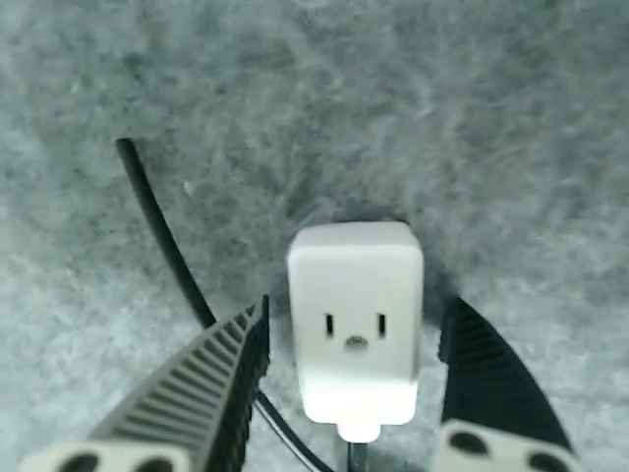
What's the distance between the spot at (417,233) and the white outlet socket at pixel (355,324) (centimeters)? Answer: 3.2
Is the spot at (232,281) at less than 10 cm from the camera? (yes/no) Answer: no
What depth would a depth sensor at the camera report for the spot at (417,233) (centimeters)? Answer: 12.8
Report the depth value at the spot at (17,425). Report lengths in centimeters. Answer: 17.6
